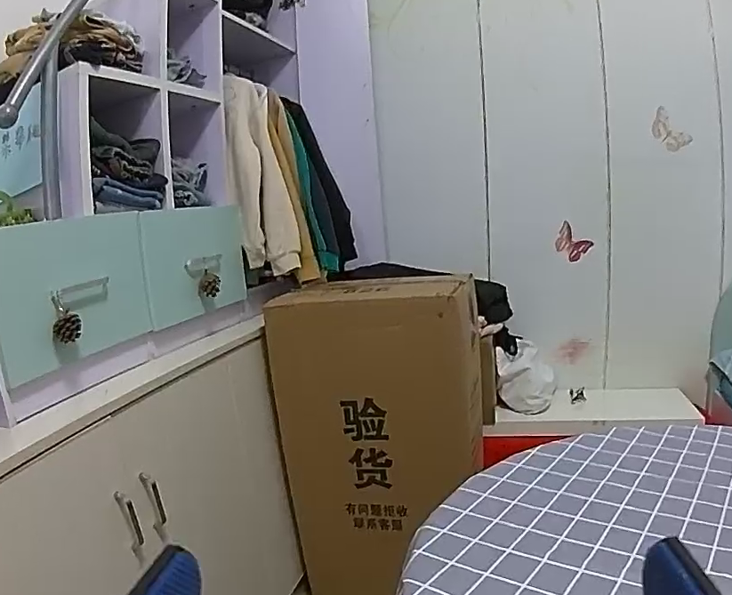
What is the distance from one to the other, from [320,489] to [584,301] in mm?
1047

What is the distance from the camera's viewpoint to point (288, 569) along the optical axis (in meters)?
1.276

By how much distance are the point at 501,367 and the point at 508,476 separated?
3.485 ft

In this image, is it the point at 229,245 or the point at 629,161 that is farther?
the point at 629,161

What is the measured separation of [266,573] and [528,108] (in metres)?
1.561

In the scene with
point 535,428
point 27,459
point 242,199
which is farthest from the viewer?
point 535,428

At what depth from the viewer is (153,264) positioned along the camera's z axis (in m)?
1.034

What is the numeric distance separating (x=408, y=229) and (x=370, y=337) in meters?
0.755

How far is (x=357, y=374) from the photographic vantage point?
1174 millimetres

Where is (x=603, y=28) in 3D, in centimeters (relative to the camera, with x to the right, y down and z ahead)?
(74.6, -93.3, 154.4)

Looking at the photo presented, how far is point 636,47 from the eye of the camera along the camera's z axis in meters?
1.522

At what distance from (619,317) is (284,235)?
1.100 meters

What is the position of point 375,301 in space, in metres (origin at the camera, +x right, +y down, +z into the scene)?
(0.020, 0.007, 1.132)

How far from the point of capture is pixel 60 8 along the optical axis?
113.6 cm

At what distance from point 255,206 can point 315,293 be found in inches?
10.83

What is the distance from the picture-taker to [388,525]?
3.992 feet

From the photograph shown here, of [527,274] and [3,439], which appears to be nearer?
[3,439]

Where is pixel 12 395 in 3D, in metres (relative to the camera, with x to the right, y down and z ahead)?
(-0.541, 0.121, 0.696)

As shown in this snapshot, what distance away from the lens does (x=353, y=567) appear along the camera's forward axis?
4.143 feet

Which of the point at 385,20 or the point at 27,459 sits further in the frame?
the point at 385,20

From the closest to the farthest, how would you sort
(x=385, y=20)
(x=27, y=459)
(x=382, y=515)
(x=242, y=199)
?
(x=27, y=459), (x=382, y=515), (x=242, y=199), (x=385, y=20)

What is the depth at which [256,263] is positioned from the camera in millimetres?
1360

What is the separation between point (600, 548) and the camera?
39.1 cm
